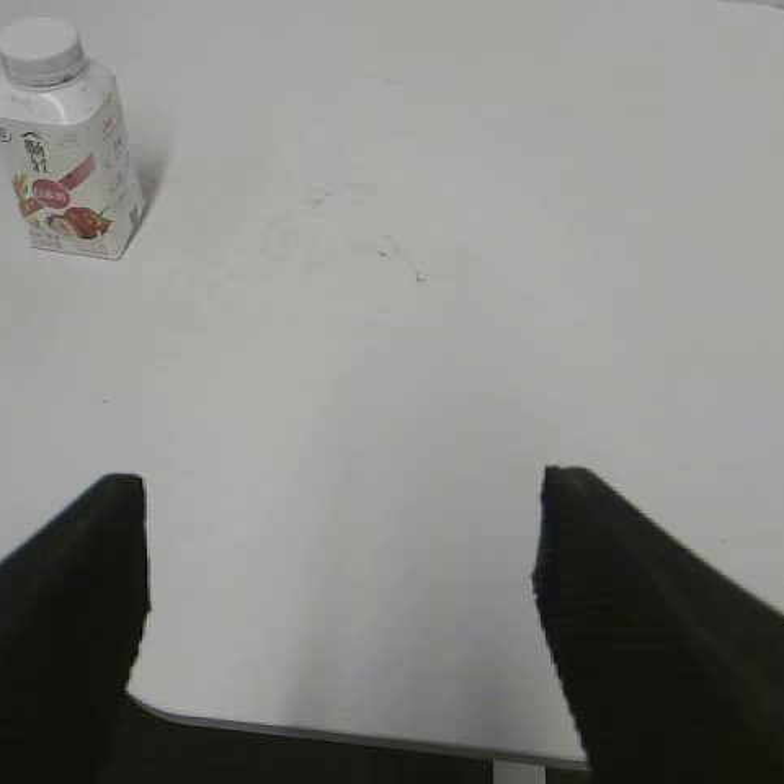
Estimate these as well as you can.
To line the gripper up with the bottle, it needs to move 0.136 m left.
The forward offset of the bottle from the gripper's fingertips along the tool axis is 0.320 m.
